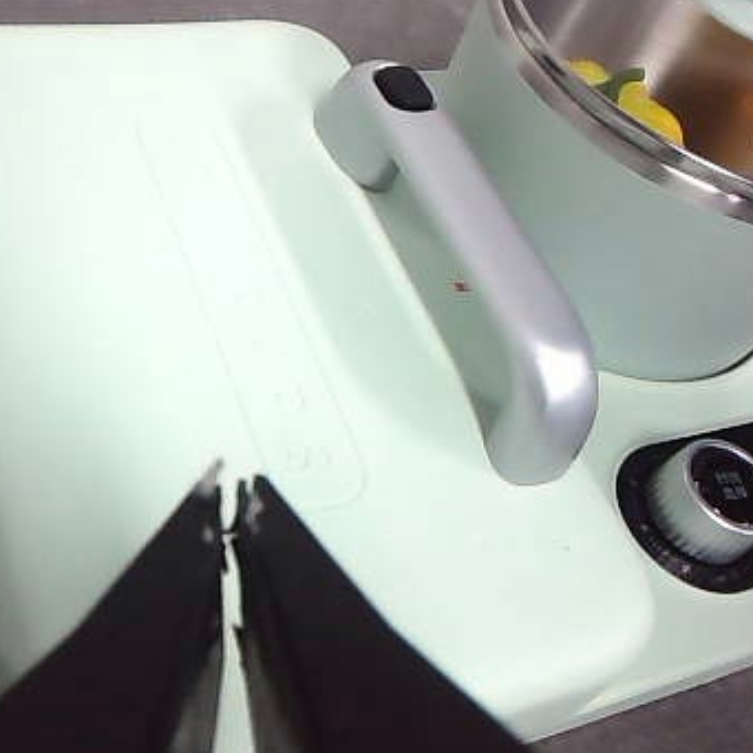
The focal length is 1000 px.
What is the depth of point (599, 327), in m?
0.339
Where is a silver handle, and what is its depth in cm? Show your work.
Location: (380, 124)
Edges: (364, 64), (571, 459)
Apparent span = sqrt((571 - 364)^2 + (459 - 64)^2) = 446 px
Physical span: about 13.5 cm
Distance = focal length * physical span / apparent span = 1000 * 13.5 / 446 = 30.3 cm
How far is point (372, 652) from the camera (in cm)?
8.0
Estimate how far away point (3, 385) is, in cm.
25.6
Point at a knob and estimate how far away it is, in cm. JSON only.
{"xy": [714, 502], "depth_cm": 30.2}
